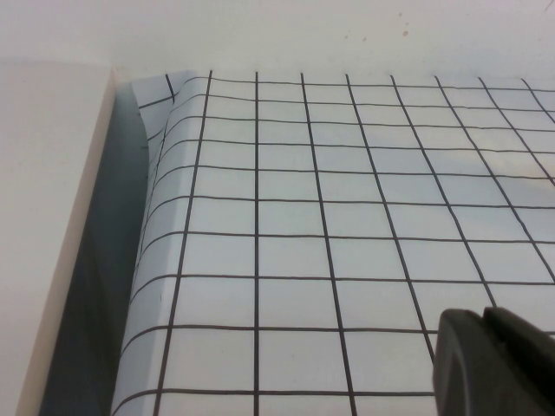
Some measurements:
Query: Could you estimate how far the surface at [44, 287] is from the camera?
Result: 34.1 cm
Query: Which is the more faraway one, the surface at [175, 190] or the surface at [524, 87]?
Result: the surface at [524, 87]
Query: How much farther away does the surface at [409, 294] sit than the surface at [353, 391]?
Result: 5.8 cm
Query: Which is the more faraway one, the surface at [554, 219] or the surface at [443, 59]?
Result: the surface at [443, 59]
